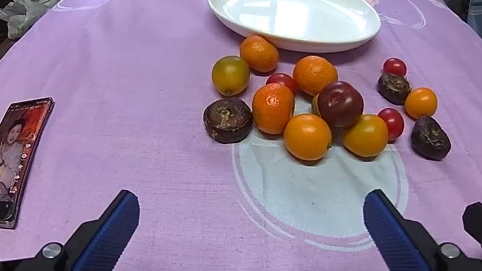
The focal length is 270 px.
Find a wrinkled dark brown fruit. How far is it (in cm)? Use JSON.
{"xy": [228, 118], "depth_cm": 22.9}
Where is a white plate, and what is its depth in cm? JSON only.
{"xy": [307, 15], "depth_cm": 39.6}
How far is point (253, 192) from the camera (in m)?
0.202
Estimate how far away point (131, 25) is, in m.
0.364
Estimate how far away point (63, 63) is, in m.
0.299
